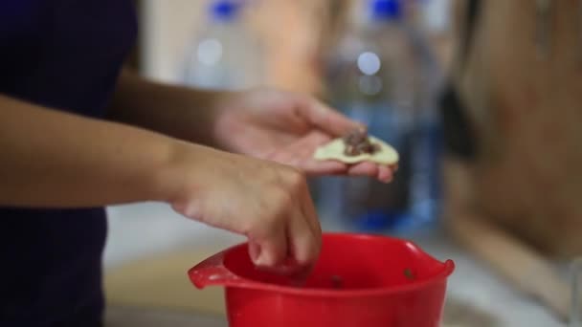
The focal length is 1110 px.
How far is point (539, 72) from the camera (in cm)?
138.3
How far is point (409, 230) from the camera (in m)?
1.576
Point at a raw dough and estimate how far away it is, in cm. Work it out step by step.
Position in the image: (342, 157)
Edges: (315, 151), (397, 154)
Size in the image = sqrt((397 - 315)^2 + (154 - 151)^2) = 82 px
Actual size ≈ 8.0 cm
Depth = focal length * actual size / size in the image = 1110 * 8.0 / 82 = 108.3 cm
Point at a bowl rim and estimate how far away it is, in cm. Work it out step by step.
Position in the image: (317, 292)
Edges: (190, 278), (453, 271)
Size in the image = sqrt((453 - 190)^2 + (278 - 271)^2) = 263 px
Actual size ≈ 20.5 cm
Depth = focal length * actual size / size in the image = 1110 * 20.5 / 263 = 86.5 cm
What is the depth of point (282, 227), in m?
0.879
